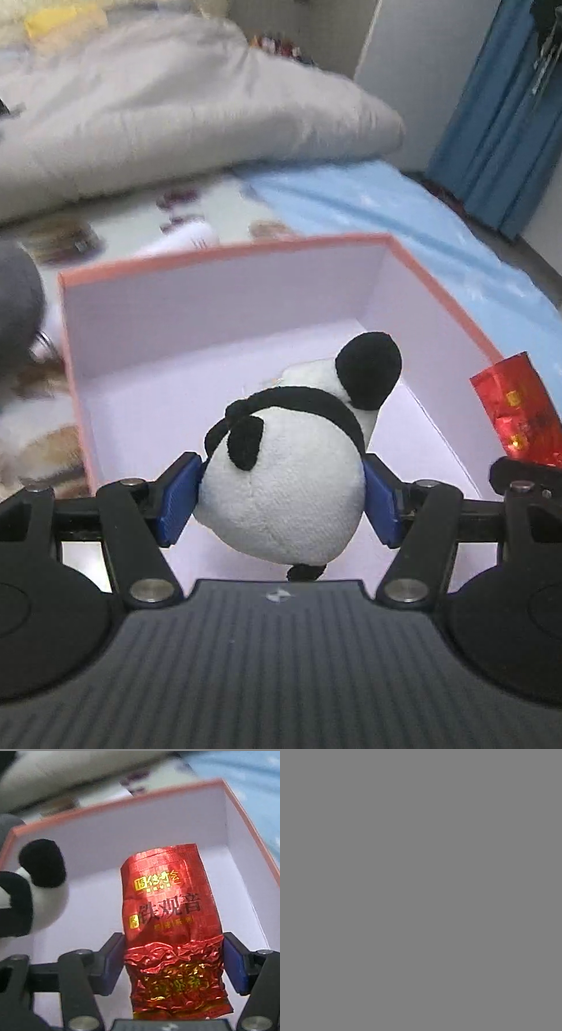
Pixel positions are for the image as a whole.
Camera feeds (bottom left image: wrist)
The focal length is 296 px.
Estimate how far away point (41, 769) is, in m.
0.551
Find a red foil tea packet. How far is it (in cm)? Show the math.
Pixel: (172, 917)
Edges: (125, 940), (222, 928)
Size in pixels = √((222 - 125)² + (940 - 928)²) = 98 px
Physical size ≈ 4.8 cm
Depth = focal length · physical size / size in pixels = 296 · 4.8 / 98 = 14.5 cm
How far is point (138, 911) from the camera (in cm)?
14.6
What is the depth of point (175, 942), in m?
0.137
